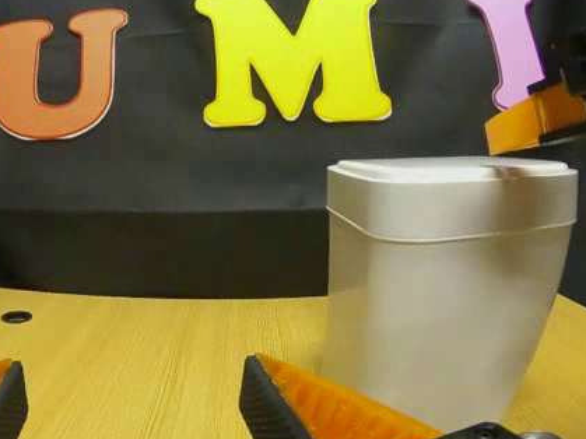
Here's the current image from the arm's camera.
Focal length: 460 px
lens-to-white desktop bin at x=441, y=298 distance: 12.0 inches
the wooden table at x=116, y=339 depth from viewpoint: 22.0 inches
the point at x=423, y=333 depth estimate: 12.3 inches
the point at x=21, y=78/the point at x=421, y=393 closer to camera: the point at x=421, y=393
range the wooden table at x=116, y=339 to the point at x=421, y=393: 16.4 inches
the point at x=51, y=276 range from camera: 28.6 inches
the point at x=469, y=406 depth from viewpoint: 13.5 inches
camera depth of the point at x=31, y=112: 26.7 inches
